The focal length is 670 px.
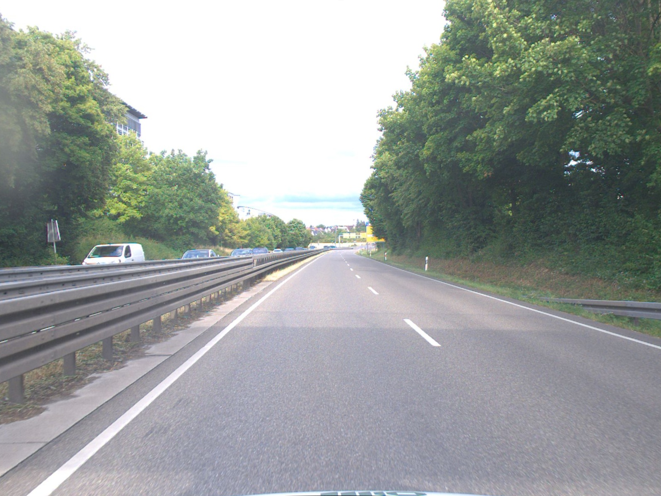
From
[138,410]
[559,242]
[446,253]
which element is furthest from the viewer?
[446,253]

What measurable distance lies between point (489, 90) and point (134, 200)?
57.9 meters

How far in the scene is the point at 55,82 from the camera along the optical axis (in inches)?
1135

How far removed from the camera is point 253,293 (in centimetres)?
2201

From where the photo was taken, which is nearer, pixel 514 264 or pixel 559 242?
pixel 559 242

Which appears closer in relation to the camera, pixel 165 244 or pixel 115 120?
pixel 115 120

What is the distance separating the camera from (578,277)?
25717 mm

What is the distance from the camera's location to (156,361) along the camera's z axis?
8.99 metres

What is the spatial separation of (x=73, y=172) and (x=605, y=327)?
3081cm

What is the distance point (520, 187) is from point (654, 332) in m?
21.8

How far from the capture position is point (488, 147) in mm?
28943

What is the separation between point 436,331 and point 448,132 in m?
24.7

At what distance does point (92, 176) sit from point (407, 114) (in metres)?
20.0

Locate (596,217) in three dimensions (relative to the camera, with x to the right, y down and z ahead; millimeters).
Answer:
(10705, -1160, 26735)

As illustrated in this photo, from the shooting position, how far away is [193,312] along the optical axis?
49.3 feet

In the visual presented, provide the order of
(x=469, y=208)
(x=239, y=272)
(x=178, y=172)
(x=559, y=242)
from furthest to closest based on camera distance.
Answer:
(x=178, y=172), (x=469, y=208), (x=559, y=242), (x=239, y=272)

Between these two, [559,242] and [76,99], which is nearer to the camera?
[559,242]

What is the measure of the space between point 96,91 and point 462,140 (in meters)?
23.7

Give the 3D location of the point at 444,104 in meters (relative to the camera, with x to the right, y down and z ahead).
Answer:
(5.97, -7.14, 34.79)

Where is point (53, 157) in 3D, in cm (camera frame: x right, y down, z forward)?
(-1472, -459, 3554)

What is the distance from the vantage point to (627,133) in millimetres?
22536

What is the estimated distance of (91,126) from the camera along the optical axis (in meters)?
35.9

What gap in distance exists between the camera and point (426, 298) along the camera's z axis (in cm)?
2035
